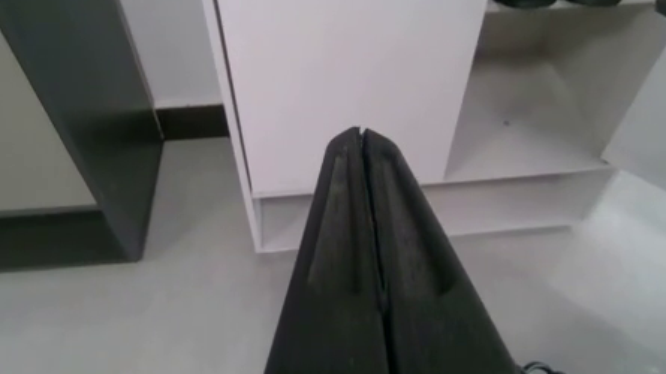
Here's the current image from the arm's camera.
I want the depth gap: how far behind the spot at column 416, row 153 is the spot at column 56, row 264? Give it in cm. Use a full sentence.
The additional distance from the camera to the spot at column 56, row 264, beyond the spot at column 416, row 153, is 9.4 cm.
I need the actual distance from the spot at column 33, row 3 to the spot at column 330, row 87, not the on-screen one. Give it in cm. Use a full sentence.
The spot at column 33, row 3 and the spot at column 330, row 87 are 28.7 cm apart.
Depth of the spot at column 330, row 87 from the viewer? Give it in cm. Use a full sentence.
The distance between the camera and the spot at column 330, row 87 comes out to 47.8 cm.
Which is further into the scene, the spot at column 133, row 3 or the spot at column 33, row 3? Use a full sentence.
Between the spot at column 133, row 3 and the spot at column 33, row 3, the object deeper in the scene is the spot at column 133, row 3.
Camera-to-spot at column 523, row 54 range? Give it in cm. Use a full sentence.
The spot at column 523, row 54 sits 74.7 cm from the camera.
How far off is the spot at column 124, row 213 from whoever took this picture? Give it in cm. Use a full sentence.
The spot at column 124, row 213 has a depth from the camera of 63.4 cm.
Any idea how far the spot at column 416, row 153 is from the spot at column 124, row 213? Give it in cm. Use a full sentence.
Measured in 3D, the distance from the spot at column 416, row 153 to the spot at column 124, row 213 is 38.2 cm.
